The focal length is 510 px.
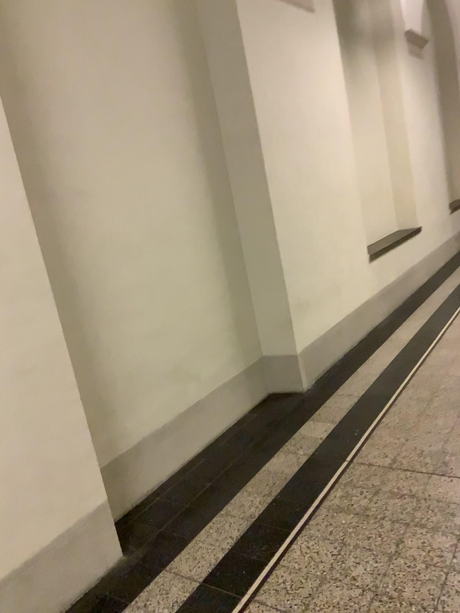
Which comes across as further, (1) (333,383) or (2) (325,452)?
(1) (333,383)

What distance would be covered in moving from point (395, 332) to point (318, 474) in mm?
2359

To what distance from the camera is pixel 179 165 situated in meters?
3.16

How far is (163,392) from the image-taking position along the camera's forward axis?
294 cm

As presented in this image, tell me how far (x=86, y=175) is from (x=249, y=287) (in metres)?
1.51

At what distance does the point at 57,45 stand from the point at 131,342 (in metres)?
1.51

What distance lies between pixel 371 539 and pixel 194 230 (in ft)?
6.59

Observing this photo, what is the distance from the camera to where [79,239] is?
2496 millimetres

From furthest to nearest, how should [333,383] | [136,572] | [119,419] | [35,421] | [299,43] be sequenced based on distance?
[299,43], [333,383], [119,419], [136,572], [35,421]

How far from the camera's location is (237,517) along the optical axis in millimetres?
2387

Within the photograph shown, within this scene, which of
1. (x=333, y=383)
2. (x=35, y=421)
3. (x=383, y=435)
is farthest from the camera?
(x=333, y=383)

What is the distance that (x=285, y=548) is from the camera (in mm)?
2109

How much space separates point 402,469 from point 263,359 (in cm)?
143

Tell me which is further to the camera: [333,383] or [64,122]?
[333,383]

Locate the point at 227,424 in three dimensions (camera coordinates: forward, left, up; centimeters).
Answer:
(343, 1, -83)

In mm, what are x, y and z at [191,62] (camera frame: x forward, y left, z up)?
(3318, 242, 1547)

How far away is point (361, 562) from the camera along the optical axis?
1.96m

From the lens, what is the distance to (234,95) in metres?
3.40

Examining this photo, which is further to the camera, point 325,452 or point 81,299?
point 325,452

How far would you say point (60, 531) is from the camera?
6.65 feet

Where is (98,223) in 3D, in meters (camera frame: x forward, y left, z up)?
(2.60, 0.67, 0.39)

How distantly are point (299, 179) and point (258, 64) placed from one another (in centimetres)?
87

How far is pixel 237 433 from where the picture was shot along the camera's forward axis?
10.8ft
